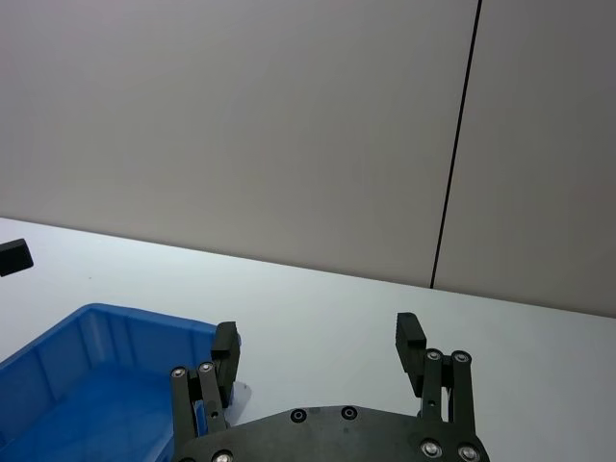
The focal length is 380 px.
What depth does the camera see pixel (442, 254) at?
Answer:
55.4 centimetres.
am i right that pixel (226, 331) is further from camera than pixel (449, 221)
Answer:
Nope.
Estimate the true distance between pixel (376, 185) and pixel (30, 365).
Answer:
44.3 centimetres.
